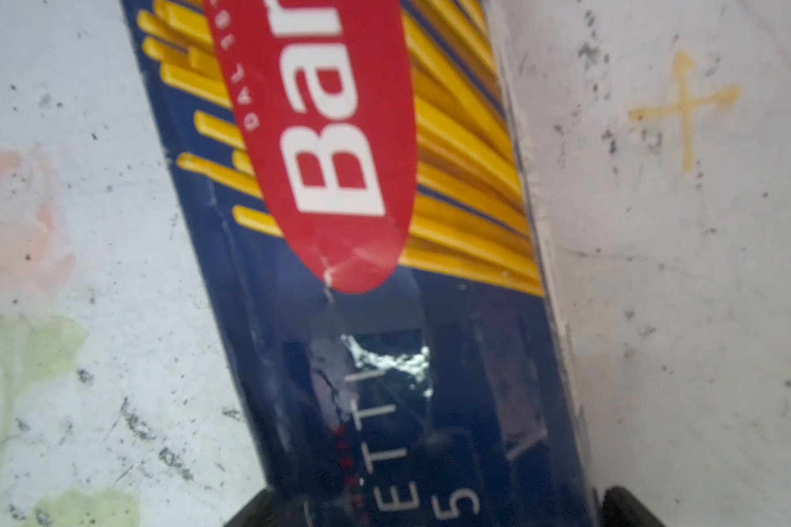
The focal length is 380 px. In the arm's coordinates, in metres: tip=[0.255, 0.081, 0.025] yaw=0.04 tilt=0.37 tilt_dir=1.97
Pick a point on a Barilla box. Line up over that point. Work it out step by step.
Barilla box: at (314, 48)
Where the gripper would land: (436, 510)
Offset right in the picture ≈ -0.013 m
Offset up in the picture ≈ 0.090 m
Picture right, in the arm's axes = (cos(yaw), sin(yaw)) = (cos(0.04), sin(0.04)) = (0.999, 0.040)
Picture up, in the arm's axes = (-sin(yaw), cos(yaw)) = (-0.040, 0.999)
Move = offset right × picture right + offset up × picture up = -0.013 × (0.999, 0.040) + 0.090 × (-0.040, 0.999) = (-0.017, 0.089) m
Target = tip + move = (0.255, 0.081) + (-0.017, 0.089) = (0.238, 0.170) m
Distance to move = √((-0.017)² + 0.089²) = 0.091 m
Lined up already (within 0.02 m)? 0.091 ≥ 0.02, so no
